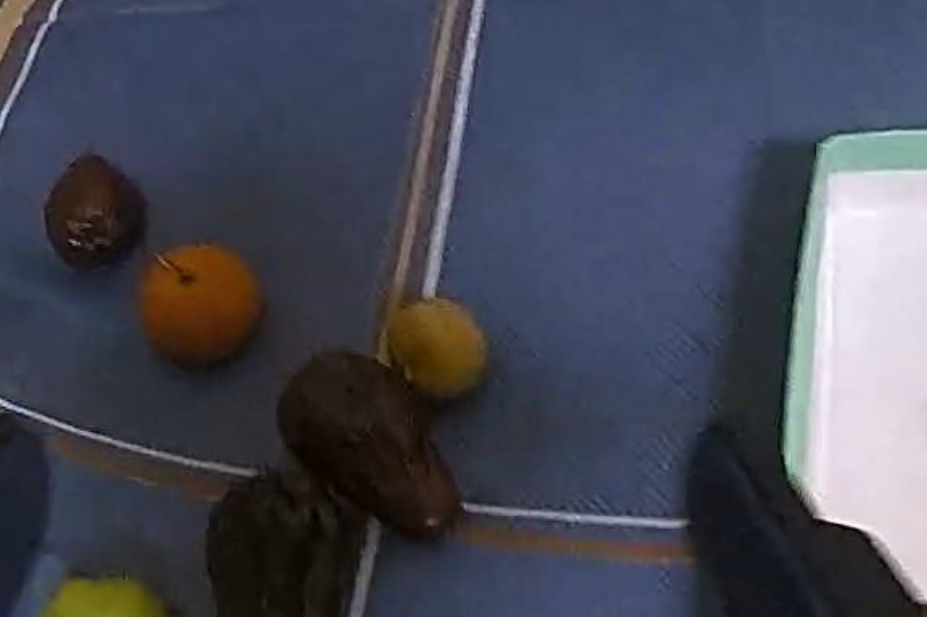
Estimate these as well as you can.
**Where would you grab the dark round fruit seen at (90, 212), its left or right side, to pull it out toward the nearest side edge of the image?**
left

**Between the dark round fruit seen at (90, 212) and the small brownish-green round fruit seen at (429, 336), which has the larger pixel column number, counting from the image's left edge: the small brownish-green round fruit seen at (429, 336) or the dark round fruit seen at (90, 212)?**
the small brownish-green round fruit

